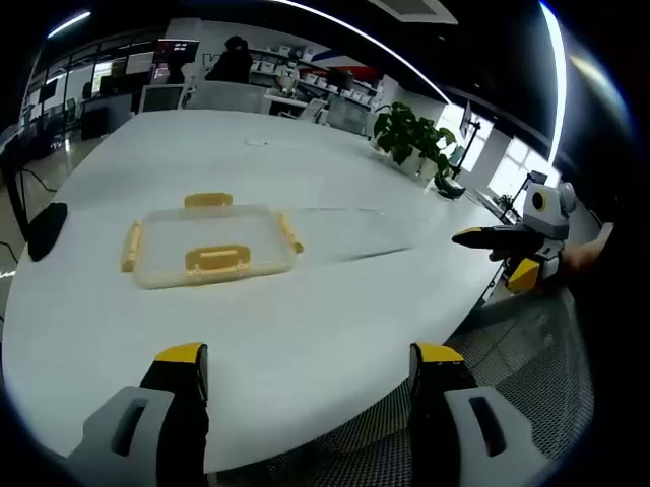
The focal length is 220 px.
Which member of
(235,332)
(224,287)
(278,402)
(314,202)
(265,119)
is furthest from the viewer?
(265,119)

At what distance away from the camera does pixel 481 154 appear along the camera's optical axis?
3.764 m

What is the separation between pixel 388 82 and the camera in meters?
4.738

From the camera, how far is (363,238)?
0.322 meters

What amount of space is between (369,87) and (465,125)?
14.744 feet

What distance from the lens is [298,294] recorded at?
0.679ft

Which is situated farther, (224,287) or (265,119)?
(265,119)

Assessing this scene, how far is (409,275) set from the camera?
0.953 ft

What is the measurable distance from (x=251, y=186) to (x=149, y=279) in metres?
0.229

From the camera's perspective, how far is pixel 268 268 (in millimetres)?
216

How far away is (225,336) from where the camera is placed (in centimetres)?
15.0

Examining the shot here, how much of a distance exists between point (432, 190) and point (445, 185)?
173 mm

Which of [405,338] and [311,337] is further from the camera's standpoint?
[405,338]

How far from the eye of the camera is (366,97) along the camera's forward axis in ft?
16.156

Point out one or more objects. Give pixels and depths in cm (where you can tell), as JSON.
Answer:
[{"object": "clear rectangular plastic food container", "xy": [209, 249]}, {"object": "large white oval table", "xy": [335, 304], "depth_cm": 21.2}]

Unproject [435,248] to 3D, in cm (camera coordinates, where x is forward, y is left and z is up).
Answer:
(38.8, -23.6, -0.5)

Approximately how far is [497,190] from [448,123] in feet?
7.305

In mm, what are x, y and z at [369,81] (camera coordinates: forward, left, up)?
(4620, -1430, 4591)
